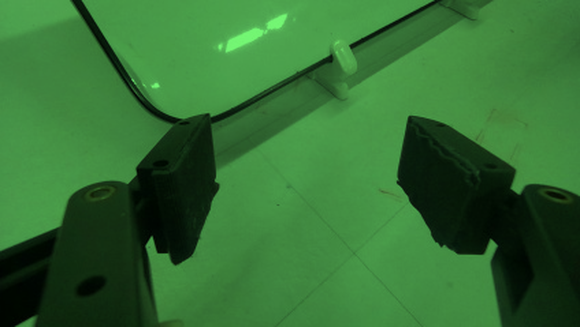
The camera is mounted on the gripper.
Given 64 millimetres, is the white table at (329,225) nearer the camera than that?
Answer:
no
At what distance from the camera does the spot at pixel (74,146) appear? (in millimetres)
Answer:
176 millimetres
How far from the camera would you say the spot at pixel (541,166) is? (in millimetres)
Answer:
185 millimetres
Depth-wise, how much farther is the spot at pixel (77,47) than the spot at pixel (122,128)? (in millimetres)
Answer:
39 millimetres
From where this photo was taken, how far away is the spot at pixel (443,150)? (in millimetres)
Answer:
85 millimetres
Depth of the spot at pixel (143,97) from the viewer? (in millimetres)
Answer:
138 millimetres
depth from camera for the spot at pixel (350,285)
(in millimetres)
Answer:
141 millimetres
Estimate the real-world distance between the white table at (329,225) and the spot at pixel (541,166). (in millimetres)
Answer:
144 millimetres
